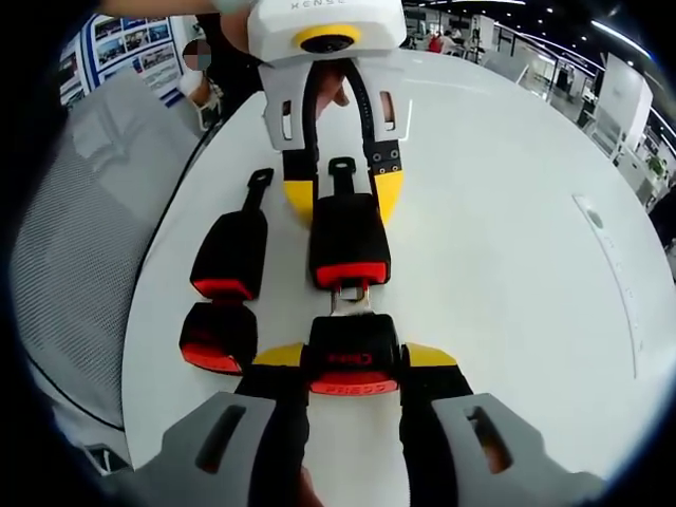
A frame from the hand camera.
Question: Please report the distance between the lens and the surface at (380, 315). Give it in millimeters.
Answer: 128 mm

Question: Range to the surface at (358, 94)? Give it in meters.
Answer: 0.130 m

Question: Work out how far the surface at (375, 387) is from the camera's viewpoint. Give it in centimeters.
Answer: 10.1 cm

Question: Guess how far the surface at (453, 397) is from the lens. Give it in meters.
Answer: 0.060 m

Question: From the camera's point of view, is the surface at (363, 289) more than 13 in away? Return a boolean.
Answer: False

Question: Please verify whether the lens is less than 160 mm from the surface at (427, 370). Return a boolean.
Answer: True

